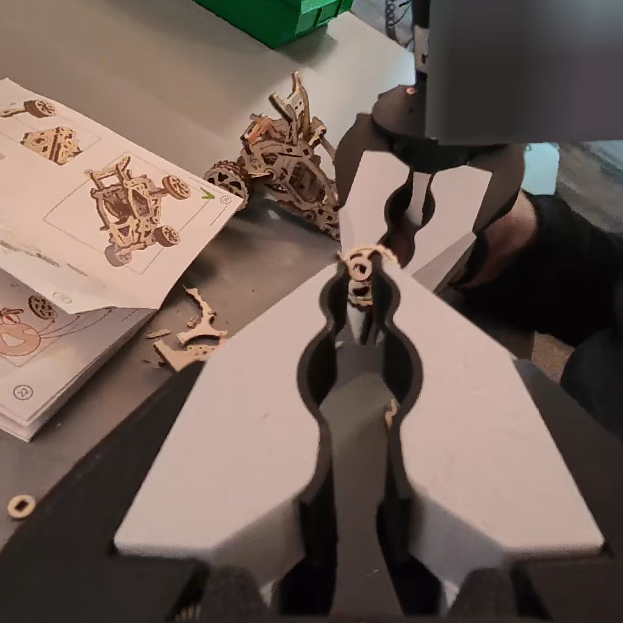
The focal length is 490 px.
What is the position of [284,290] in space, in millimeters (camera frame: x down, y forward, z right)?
(-13, 316, -14)

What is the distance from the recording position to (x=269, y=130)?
1.145 feet

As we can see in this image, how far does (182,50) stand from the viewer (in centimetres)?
47.4

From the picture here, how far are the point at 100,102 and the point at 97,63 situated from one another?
56 millimetres

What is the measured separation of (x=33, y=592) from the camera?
6.2 centimetres

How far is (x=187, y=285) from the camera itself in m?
0.292

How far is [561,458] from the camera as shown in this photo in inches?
2.79

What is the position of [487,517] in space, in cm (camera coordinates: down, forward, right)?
(2.8, 6.4, 2.4)

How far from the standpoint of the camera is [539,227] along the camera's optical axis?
30.9 centimetres

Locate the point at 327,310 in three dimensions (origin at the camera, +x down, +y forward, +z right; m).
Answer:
(0.000, 0.112, 0.005)

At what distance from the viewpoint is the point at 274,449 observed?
77mm

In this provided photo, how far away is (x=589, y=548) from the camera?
0.194 feet

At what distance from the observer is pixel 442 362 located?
3.62 inches

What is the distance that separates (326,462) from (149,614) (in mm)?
29
